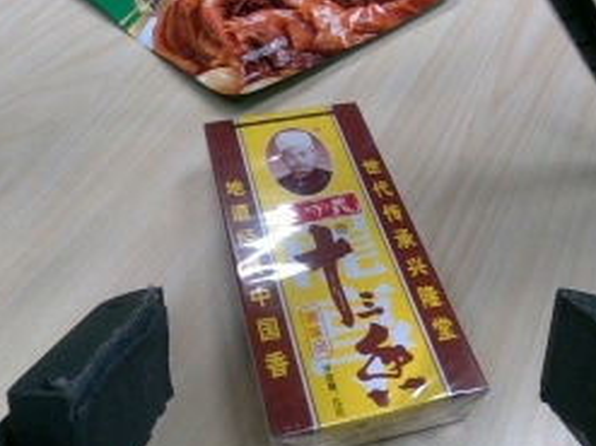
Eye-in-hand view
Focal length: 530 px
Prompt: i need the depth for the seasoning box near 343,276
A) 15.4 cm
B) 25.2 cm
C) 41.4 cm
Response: A) 15.4 cm

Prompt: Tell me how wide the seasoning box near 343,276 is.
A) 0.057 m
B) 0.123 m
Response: A) 0.057 m

